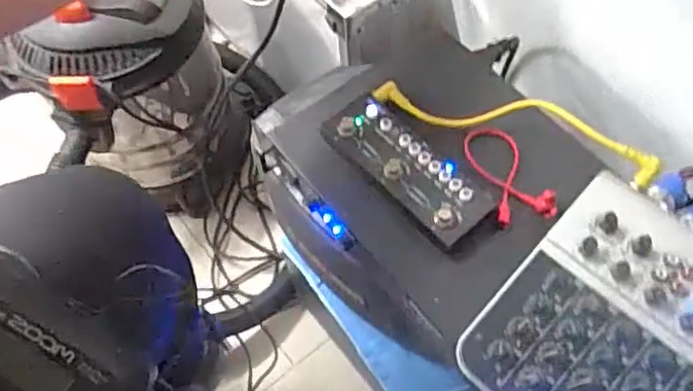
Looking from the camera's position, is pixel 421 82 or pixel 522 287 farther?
pixel 421 82

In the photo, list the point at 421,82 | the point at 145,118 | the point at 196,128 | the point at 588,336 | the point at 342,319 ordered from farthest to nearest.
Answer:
1. the point at 196,128
2. the point at 145,118
3. the point at 342,319
4. the point at 421,82
5. the point at 588,336

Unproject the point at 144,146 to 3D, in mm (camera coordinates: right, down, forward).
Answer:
(-292, -71, 901)

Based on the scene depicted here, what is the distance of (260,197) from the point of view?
1.06 metres

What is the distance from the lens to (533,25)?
0.80 m

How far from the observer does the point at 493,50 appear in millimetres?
652

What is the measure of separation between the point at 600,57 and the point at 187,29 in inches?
20.47

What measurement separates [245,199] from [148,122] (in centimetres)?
26.0

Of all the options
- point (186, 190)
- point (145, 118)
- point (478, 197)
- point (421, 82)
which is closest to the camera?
point (478, 197)

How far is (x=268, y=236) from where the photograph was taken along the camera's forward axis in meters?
1.01

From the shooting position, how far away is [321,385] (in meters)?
0.90

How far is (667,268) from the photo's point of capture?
0.44 metres

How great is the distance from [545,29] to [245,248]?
54.7 centimetres

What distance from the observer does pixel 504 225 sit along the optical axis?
1.729ft

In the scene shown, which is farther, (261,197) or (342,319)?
(261,197)

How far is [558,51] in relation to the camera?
0.70 m

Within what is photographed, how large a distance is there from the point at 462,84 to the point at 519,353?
29.2 cm

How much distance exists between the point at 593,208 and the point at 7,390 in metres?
0.40

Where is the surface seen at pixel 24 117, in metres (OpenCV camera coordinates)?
(-0.620, -0.149, 1.200)

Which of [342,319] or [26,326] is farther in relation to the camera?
[342,319]

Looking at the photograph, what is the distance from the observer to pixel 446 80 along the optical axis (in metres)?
0.63

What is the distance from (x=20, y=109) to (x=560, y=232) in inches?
42.80

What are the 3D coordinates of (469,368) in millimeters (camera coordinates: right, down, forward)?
(87, 123, 443)
